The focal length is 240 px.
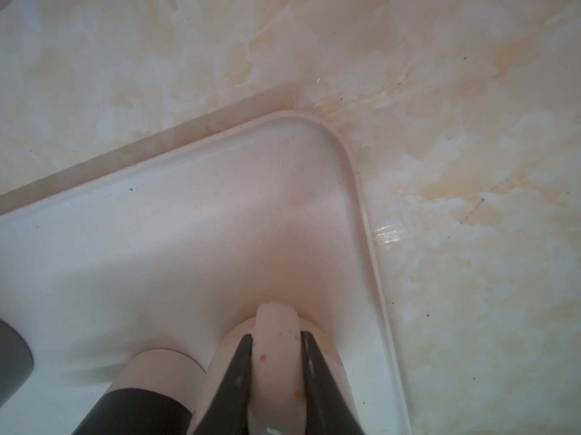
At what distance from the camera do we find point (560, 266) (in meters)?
0.158

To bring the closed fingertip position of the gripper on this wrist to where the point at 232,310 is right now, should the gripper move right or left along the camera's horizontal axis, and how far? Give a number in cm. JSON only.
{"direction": "left", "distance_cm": 3.4}

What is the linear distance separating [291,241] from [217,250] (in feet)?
0.153

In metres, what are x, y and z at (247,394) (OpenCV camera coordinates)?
(-0.014, 0.052, 0.078)

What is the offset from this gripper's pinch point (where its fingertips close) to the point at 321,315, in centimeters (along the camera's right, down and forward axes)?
(2.6, 1.3, 7.2)

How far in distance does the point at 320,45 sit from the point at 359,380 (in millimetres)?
206

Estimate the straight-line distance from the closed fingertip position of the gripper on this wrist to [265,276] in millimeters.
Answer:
64

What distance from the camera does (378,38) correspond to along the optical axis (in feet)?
0.381

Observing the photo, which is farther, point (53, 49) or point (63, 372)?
point (63, 372)

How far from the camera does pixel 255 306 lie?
0.166m

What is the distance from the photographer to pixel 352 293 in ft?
0.531

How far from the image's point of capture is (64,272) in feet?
0.516

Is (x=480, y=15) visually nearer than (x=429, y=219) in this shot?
Yes

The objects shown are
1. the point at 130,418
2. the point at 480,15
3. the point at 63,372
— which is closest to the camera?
the point at 480,15

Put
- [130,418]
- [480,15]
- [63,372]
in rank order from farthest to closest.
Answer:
[63,372], [130,418], [480,15]

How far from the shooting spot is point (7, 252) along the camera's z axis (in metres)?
0.152

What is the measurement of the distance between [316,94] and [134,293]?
0.547 feet

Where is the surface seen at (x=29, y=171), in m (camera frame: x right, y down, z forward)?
(-0.158, -0.026, 0.135)

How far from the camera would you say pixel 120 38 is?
0.114 meters

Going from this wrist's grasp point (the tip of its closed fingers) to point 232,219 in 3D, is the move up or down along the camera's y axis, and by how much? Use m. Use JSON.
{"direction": "up", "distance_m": 0.047}

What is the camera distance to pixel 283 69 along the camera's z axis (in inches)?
4.72

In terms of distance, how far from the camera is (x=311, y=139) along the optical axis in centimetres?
12.8

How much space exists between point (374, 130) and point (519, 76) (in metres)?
0.069

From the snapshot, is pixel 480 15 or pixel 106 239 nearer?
pixel 480 15

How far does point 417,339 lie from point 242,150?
167 millimetres

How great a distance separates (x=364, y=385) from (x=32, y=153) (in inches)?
10.36

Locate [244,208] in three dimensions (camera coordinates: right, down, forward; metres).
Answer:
(-0.027, -0.005, 0.142)
